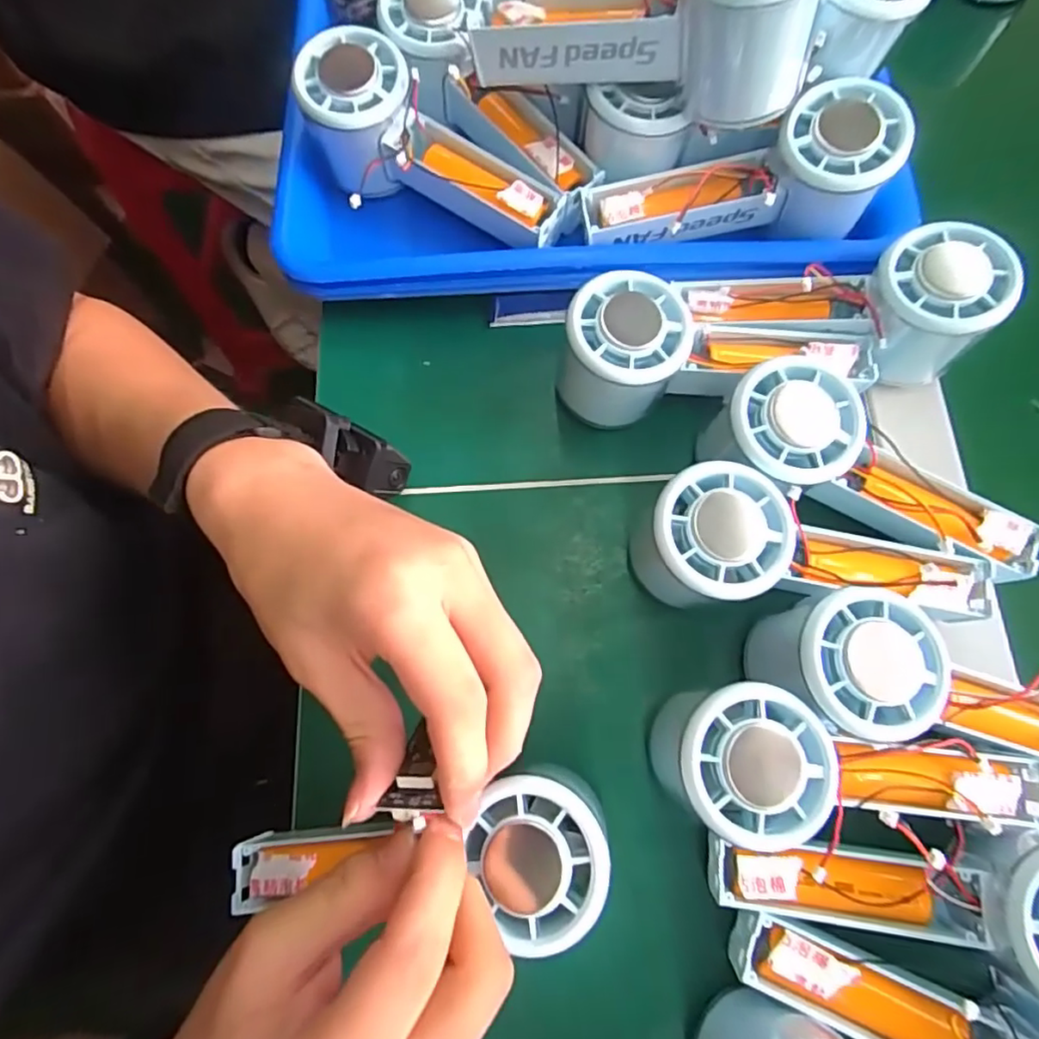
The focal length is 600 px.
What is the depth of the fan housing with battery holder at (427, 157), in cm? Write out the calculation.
Opposite edges: (312, 37), (545, 246)
Actual span ≈ 16.6 cm
Apparent span = sqrt((545 - 312)^2 + (246 - 37)^2) = 313 px
Depth = focal length * actual span / apparent span = 600 * 16.6 / 313 = 31.8 cm
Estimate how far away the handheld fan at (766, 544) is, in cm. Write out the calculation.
Opposite edges: (627, 553), (988, 571)
Actual span ≈ 16.4 cm
Apparent span = sqrt((988 - 627)^2 + (571 - 553)^2) = 361 px
Depth = focal length * actual span / apparent span = 600 * 16.4 / 361 = 27.3 cm
